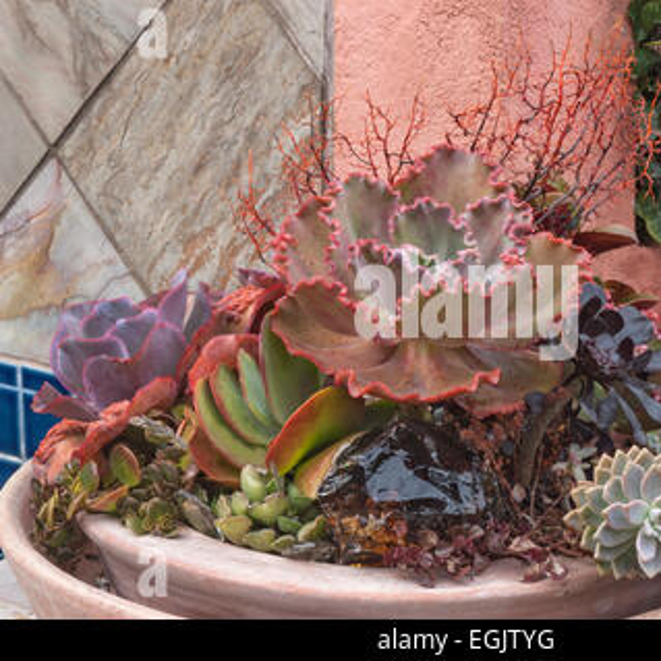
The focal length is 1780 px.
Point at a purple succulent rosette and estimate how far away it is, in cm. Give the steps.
Location: (121, 349)
Endpoints: (34, 405), (210, 291)
Size in pixels = √((210 - 34)² + (405 - 291)²) = 210 px
Real size ≈ 15.5 cm
Distance = focal length · real size / size in pixels = 1780 · 15.5 / 210 = 131.4 cm
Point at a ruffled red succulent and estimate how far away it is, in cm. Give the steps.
Location: (425, 280)
Endpoints: (276, 260), (566, 313)
Size in pixels = √((566 - 276)² + (313 - 260)²) = 295 px
Real size ≈ 20.2 cm
Distance = focal length · real size / size in pixels = 1780 · 20.2 / 295 = 121.9 cm
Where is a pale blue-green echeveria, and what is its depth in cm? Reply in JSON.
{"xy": [641, 514], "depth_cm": 114.6}
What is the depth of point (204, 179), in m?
1.85
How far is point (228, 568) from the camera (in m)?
1.18
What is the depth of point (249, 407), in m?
1.27
